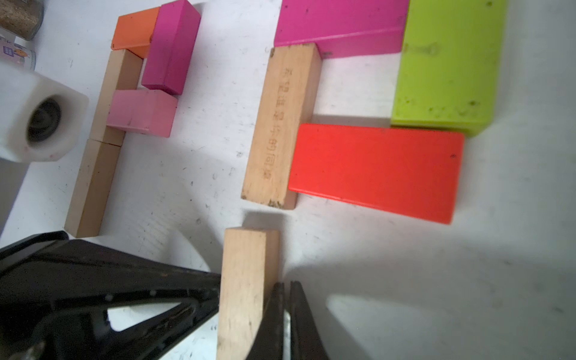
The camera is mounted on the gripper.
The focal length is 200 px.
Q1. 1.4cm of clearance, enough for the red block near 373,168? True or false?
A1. False.

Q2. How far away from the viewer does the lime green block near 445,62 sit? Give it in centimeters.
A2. The camera is 7.4cm from the lime green block near 445,62.

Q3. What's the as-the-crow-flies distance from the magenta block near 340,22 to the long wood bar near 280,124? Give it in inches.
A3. 2.0in

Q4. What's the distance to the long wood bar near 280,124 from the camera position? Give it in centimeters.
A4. It's roughly 9.9cm from the lens.

